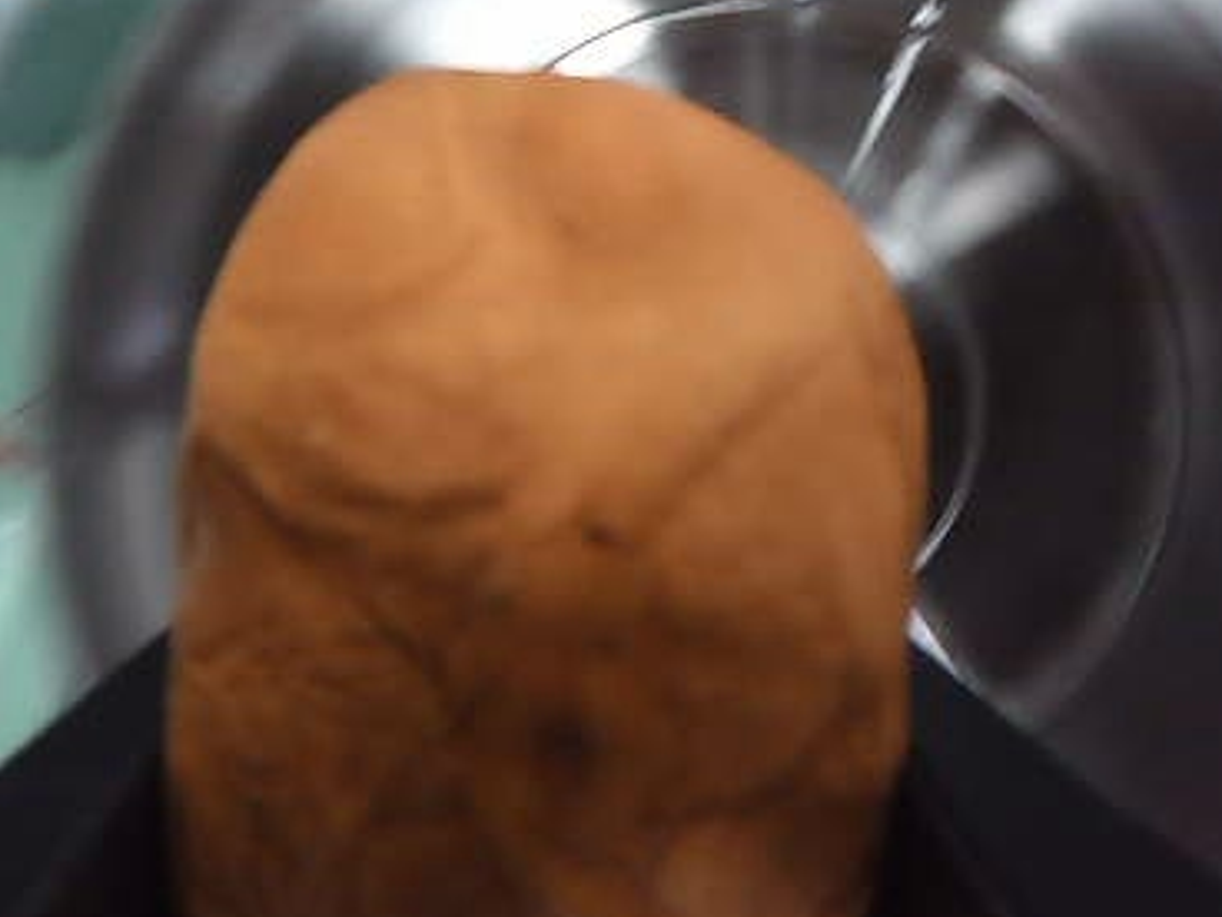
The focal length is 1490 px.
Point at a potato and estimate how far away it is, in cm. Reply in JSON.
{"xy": [542, 576], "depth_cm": 7.8}
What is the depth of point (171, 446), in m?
0.166
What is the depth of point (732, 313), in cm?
8.2
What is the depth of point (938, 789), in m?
0.085
